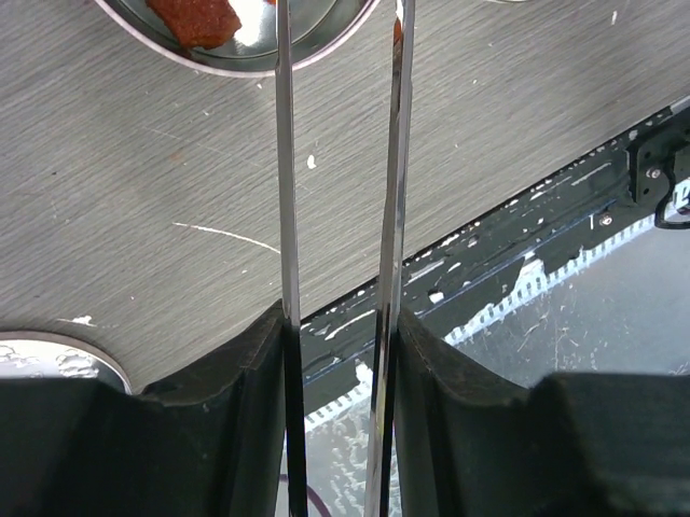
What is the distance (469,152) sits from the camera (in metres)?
0.31

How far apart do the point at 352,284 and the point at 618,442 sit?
315 millimetres

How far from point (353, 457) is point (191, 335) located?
0.26m

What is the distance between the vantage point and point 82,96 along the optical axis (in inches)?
8.63

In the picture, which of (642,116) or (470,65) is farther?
(642,116)

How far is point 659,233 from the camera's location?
0.44m

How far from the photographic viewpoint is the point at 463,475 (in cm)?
6.1

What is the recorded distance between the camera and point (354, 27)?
18.3cm

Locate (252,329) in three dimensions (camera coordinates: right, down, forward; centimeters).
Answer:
(-2.5, 1.8, 11.4)

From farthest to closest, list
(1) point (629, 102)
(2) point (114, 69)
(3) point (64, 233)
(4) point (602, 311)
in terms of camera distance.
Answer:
(4) point (602, 311) > (1) point (629, 102) > (3) point (64, 233) > (2) point (114, 69)

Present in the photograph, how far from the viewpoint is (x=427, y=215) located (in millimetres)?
333

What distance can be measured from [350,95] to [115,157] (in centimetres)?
14.4

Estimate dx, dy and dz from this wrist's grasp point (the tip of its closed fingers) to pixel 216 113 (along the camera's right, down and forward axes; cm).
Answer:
(-7.3, -10.2, 9.5)

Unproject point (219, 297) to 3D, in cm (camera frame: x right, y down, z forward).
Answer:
(-9.4, 2.8, 31.3)

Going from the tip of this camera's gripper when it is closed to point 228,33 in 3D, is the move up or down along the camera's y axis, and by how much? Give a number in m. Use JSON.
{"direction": "up", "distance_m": 0.126}

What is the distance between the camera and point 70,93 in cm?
21.7

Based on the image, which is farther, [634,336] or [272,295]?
[634,336]

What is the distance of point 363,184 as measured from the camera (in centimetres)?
30.1

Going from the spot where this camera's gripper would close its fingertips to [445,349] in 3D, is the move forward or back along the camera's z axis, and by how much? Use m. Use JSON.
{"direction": "back", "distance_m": 0.051}

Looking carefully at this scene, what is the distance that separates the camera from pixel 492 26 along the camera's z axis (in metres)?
0.27

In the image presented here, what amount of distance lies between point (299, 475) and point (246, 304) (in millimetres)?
215

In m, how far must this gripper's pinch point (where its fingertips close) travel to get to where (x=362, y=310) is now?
0.22

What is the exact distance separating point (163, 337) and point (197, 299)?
0.04 metres

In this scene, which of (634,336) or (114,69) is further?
(634,336)

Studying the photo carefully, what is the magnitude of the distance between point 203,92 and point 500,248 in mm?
274

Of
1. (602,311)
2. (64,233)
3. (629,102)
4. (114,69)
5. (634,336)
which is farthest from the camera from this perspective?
(634,336)

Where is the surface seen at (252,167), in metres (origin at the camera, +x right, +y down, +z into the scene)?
(-0.059, -0.059, 0.268)
